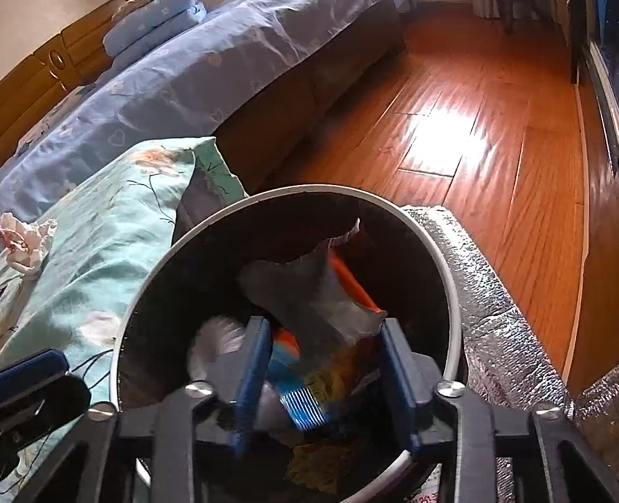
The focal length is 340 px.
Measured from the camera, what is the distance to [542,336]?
49.3 centimetres

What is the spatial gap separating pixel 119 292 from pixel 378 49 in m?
1.451

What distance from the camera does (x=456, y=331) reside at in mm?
126

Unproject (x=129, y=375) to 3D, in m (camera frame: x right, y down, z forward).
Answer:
(-0.113, 0.078, 0.181)

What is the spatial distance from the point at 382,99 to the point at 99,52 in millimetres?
2285

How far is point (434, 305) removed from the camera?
0.511 feet

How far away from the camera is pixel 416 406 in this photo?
75 millimetres

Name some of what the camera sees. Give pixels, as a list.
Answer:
- grey crumpled wrapper (307, 296)

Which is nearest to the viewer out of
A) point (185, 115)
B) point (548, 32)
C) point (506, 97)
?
point (185, 115)

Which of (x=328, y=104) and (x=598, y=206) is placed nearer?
(x=598, y=206)

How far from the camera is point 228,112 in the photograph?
0.776 m

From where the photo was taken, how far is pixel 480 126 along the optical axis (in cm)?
90.2

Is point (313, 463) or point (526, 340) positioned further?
point (526, 340)

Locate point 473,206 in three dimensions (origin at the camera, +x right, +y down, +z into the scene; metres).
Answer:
(0.389, -0.104, 0.732)

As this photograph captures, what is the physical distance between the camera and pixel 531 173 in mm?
725

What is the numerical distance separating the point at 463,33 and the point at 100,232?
6.351 feet

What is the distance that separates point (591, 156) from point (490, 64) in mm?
912

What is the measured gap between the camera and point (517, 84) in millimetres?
987
